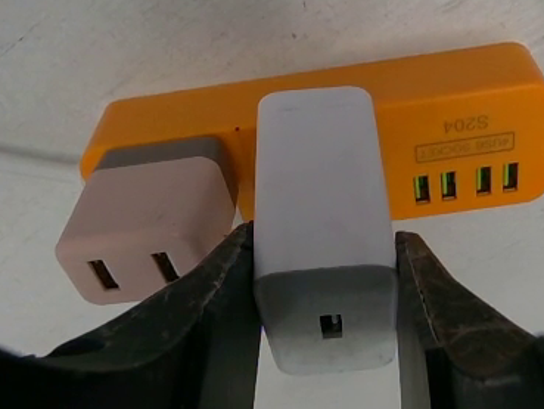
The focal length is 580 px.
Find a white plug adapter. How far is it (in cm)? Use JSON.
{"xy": [323, 225], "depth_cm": 12.6}
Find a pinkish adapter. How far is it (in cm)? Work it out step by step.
Position in the image: (142, 219)
Endpoints: (60, 235), (235, 208)
Span in pixels = sqrt((235 - 60)^2 + (235 - 208)^2) = 177 px
Physical span ≈ 5.0 cm
Distance = focal length * physical span / span in pixels = 580 * 5.0 / 177 = 16.4 cm
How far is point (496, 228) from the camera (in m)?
0.258
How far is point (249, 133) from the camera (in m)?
0.186
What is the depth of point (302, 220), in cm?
12.7
